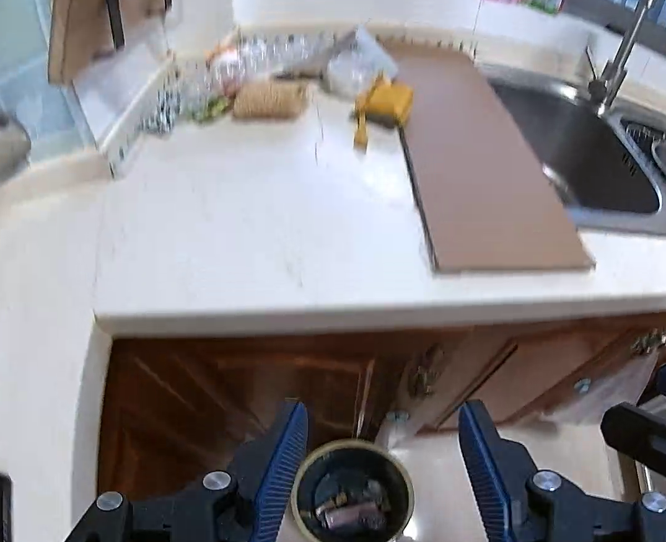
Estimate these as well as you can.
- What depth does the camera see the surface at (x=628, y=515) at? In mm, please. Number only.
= 53
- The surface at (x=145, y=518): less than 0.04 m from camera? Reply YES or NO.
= NO.
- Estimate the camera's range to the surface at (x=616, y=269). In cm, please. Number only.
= 31.6
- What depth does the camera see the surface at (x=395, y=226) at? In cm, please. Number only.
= 33.8
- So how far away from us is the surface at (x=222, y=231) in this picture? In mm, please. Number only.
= 337
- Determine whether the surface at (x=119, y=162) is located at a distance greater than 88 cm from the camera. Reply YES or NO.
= NO.
